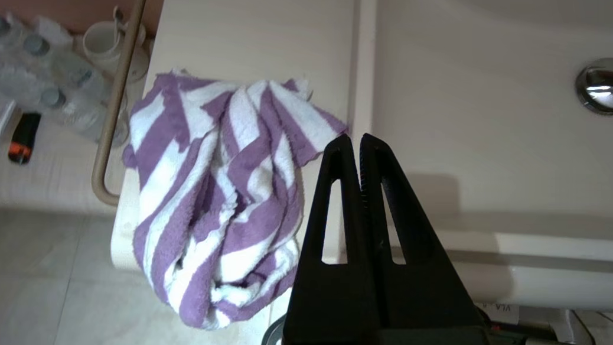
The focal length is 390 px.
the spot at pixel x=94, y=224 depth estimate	124.5 cm
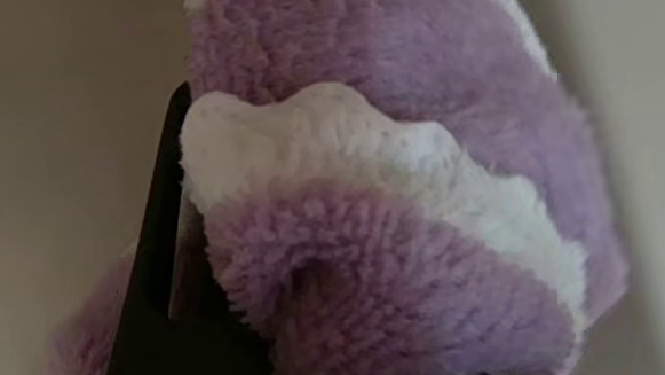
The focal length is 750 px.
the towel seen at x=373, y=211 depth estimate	8.5 cm
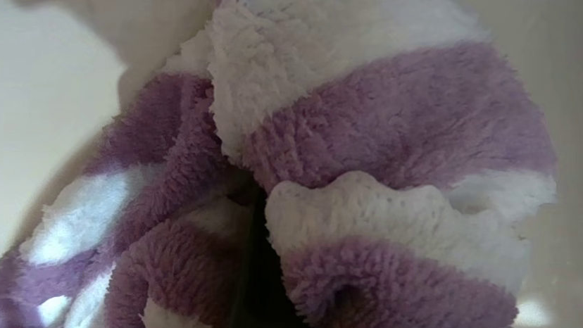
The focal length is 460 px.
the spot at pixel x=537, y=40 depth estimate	13.3 cm
